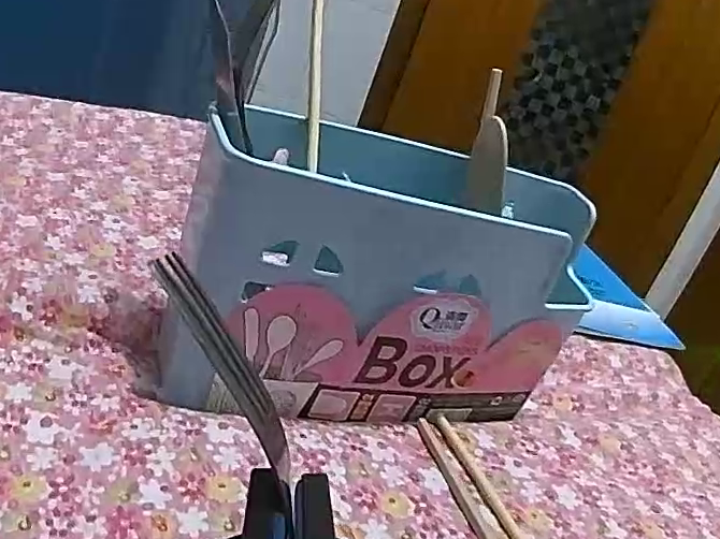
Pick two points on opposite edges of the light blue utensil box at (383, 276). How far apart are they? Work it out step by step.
Actual size ≈ 12.5 cm
Edges: (352, 418), (414, 143)
Size in pixels = √((414 − 352)² + (418 − 143)²) = 282 px
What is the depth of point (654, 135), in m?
1.36
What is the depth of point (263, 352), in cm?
25.8
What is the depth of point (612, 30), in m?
1.27
